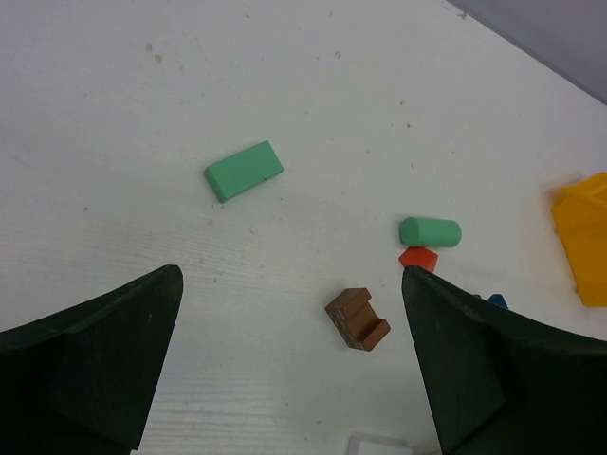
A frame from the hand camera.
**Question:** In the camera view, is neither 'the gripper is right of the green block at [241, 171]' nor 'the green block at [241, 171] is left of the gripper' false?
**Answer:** Yes

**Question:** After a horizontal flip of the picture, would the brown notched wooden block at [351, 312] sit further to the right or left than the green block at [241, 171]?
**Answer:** Left

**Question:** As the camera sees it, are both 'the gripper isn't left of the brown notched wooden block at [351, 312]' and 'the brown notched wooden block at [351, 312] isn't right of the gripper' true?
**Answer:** No

